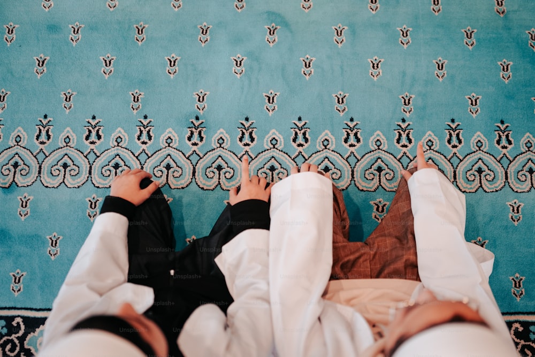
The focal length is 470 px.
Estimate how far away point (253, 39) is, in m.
1.310
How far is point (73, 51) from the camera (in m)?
1.305
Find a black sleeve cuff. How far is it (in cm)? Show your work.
Location: (250, 215)
Endpoints: (230, 219), (268, 211)
Size in pixels = √((268 - 230)² + (219 - 211)²) = 39 px
Actual size ≈ 8.5 cm
Depth = focal length × actual size / size in pixels = 470 × 8.5 / 39 = 102.4 cm
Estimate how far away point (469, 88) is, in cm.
127.5
